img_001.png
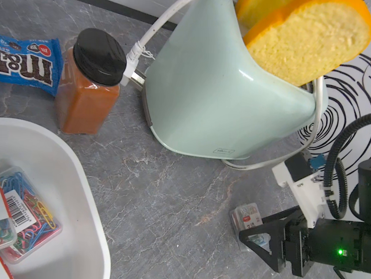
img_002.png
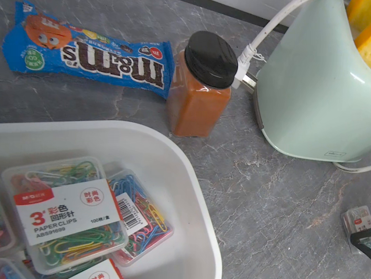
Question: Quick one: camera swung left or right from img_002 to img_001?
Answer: right

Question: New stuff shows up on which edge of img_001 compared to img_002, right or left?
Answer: right

